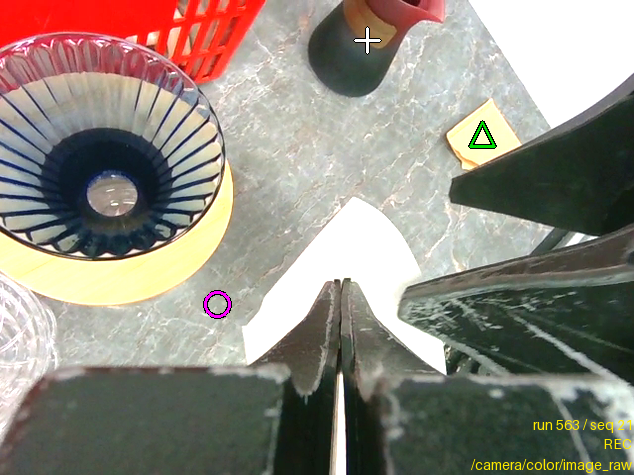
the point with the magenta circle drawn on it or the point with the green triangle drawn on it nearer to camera The point with the magenta circle drawn on it.
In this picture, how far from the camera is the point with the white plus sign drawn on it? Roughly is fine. Roughly 393 millimetres.
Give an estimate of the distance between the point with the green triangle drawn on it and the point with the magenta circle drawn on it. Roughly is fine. Roughly 379 millimetres.
